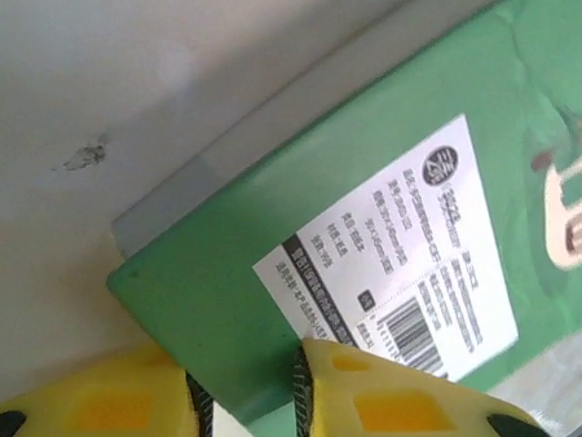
**Question:** Which side of the image centre has room free of the white printed paper label at (396, 248), right or left?
(A) right
(B) left
**Answer:** B

**Question:** To separate the green book at (221, 274) from the white printed paper label at (396, 248) by inserting the gripper between them, on which side of the green book at (221, 274) does it enter in the image, right or left?
(A) right
(B) left
**Answer:** A

